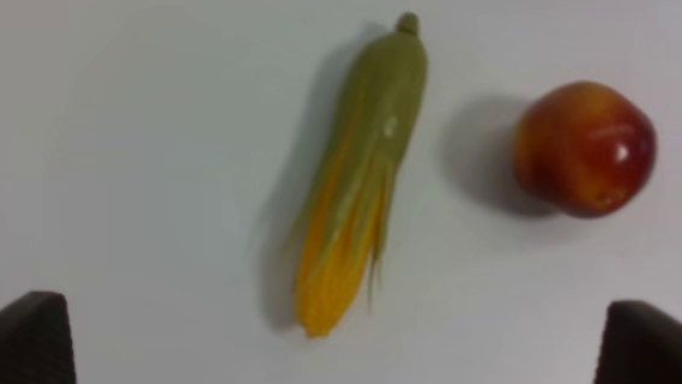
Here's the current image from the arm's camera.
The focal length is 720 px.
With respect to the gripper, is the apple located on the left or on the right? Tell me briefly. From what I can see, right.
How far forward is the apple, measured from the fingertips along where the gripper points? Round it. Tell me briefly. 0.26 meters in the pointing direction.
